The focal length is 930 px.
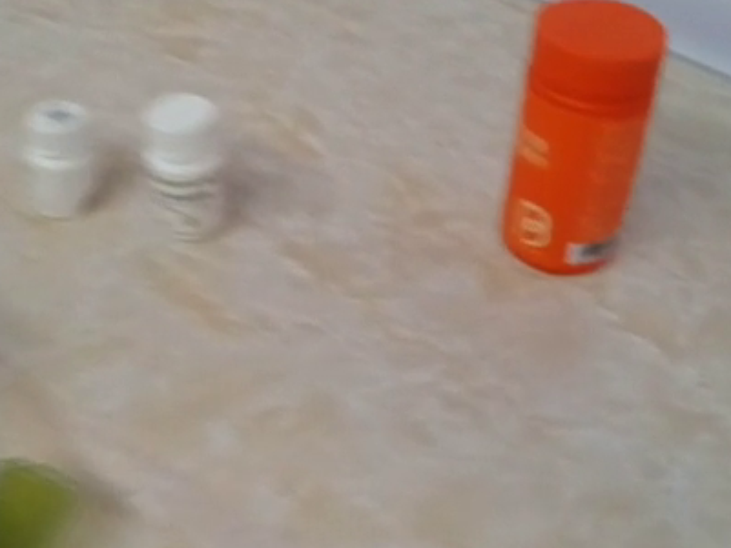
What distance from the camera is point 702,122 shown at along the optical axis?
1.610 ft

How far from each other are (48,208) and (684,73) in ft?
1.183

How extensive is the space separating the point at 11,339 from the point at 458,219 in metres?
0.203

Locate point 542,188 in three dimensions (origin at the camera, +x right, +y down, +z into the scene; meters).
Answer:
(0.071, -0.034, 0.371)

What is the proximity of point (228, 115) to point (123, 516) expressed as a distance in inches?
9.65

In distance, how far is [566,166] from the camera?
35.9 centimetres

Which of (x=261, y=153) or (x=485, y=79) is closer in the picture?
(x=261, y=153)

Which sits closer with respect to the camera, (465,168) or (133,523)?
(133,523)

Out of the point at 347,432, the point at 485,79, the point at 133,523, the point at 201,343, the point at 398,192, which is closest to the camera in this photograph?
the point at 133,523

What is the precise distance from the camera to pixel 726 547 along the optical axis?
30.3cm

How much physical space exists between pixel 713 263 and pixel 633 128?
0.095 metres

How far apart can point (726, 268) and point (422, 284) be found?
13.9cm

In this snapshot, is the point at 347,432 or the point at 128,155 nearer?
the point at 347,432

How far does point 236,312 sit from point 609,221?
0.158m

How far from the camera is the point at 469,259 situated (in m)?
0.404

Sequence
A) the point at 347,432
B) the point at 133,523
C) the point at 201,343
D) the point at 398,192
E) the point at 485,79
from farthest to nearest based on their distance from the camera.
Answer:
the point at 485,79 → the point at 398,192 → the point at 201,343 → the point at 347,432 → the point at 133,523

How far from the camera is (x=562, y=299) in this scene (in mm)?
388

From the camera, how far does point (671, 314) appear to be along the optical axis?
0.384 m

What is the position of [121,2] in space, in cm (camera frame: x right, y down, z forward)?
(-15.7, -17.8, 58.1)

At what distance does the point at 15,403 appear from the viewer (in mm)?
339

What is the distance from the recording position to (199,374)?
35.3cm

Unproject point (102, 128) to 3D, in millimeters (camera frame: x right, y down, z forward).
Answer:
(-137, -77, 475)

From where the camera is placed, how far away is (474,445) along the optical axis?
0.332 meters
